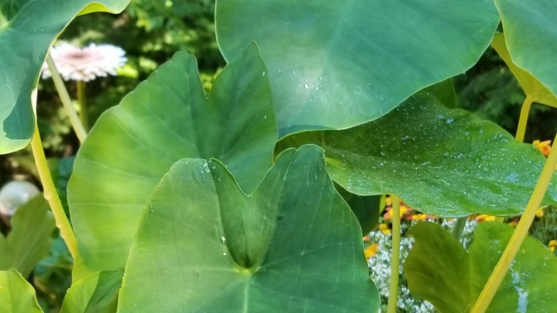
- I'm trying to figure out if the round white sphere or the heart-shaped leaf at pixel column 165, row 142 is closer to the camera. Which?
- the heart-shaped leaf
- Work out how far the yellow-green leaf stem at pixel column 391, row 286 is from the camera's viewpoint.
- 1.02 metres
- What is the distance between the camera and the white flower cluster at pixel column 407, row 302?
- 1.42 metres
